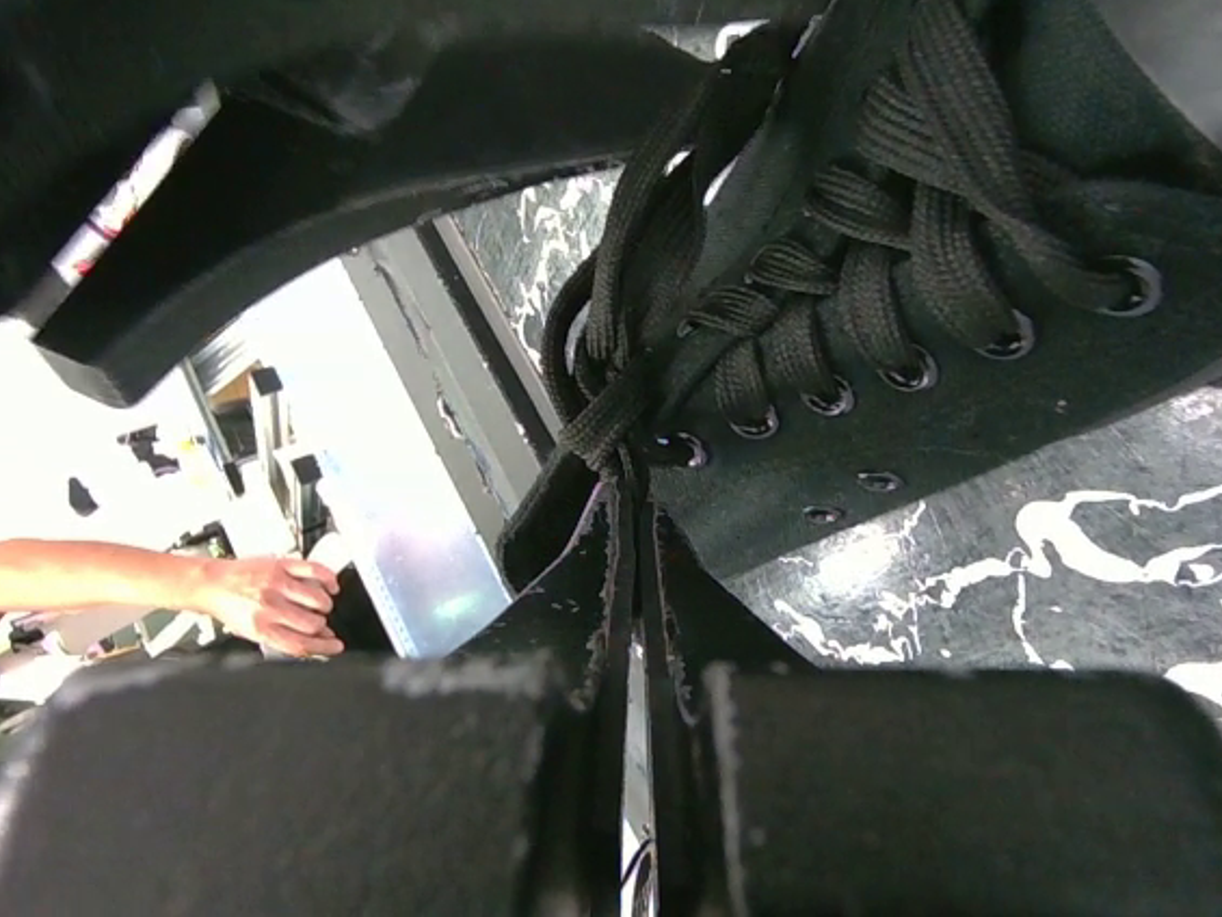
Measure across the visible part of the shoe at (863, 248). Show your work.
Real span ≈ 8.3 cm
Opposite edges: (782, 34), (953, 482)
Apparent span = sqrt((953 - 782)^2 + (482 - 34)^2) = 480 px
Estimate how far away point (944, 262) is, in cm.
11.3
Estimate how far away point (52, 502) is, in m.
2.649
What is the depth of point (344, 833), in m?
0.030
